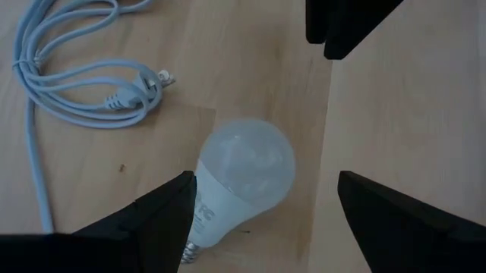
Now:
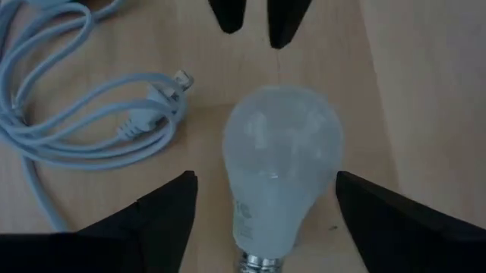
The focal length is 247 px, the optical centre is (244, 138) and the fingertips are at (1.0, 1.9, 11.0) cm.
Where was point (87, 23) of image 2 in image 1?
[112, 14]
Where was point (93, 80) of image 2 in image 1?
[101, 56]
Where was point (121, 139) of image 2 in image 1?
[105, 108]
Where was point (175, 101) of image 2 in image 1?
[154, 91]
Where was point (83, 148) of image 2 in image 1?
[74, 104]
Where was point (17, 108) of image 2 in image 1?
[37, 60]
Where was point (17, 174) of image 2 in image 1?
[19, 109]
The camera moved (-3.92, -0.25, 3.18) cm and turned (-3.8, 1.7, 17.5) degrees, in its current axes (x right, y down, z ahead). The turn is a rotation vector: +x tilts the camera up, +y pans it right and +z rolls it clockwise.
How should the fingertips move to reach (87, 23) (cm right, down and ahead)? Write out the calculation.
Match in image 1: (112, 14)
Lens distortion: small
With the camera's turn undone = (112, 14) rotated by (3.8, -1.7, -17.5) degrees = (63, 40)
Parallax in x = 63 - 87 = -24 px
Pixels from centre = 63 - 244 = -181 px
Depth = (focal length * move right - pixels from centre * move ahead) / parallax = (247 * (-3.92) - (-181) * 3.18) / (-24) = (-968.24 - (-575.58)) / (-24) = -392.66 / (-24) = 16.4 cm
Right of the camera: about -10.6 cm
Down from the camera: about -7.7 cm
Offset = (right, down, depth) - fingertips = (-10.6, -7.7, 16.4) - (1.0, 1.9, 11.0) = (-11.6, -9.6, 5.4) cm
Between the fingers? no
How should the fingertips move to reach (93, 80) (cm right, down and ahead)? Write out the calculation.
Match in image 1: (101, 56)
Lens distortion: small
With the camera's turn undone = (101, 56) rotated by (3.8, -1.7, -17.5) degrees = (67, 86)
Parallax in x = 67 - 93 = -26 px
Pixels from centre = 67 - 244 = -177 px
Depth = (focal length * move right - pixels from centre * move ahead) / parallax = (247 * (-3.92) - (-177) * 3.18) / (-26) = (-968.24 - (-562.86)) / (-26) = -405.38 / (-26) = 15.6 cm
Right of the camera: about -9.7 cm
Down from the camera: about -3.8 cm
Offset = (right, down, depth) - fingertips = (-9.7, -3.8, 15.6) - (1.0, 1.9, 11.0) = (-10.7, -5.7, 4.6) cm
Between the fingers? no
